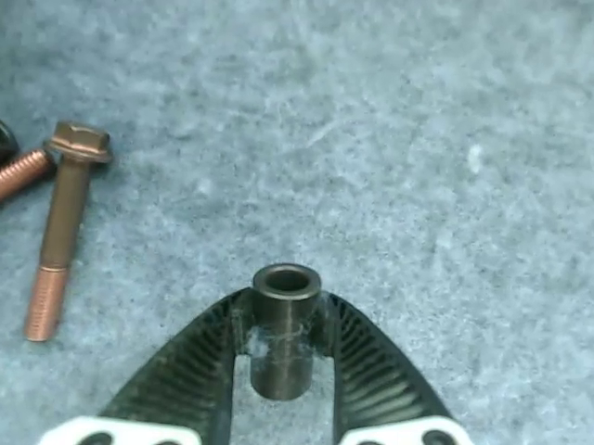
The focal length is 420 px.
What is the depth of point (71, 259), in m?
0.142
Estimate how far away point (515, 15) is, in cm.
14.1
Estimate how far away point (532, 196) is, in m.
0.146
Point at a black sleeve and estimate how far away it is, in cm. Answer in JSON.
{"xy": [285, 366], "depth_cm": 11.3}
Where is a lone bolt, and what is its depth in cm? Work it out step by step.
Position in the image: (63, 232)
Endpoints: (26, 317), (86, 126)
Apparent size = √((86 − 26)² + (317 − 126)²) = 200 px
True size ≈ 6.9 cm
Depth = focal length × true size / apparent size = 420 × 6.9 / 200 = 14.5 cm
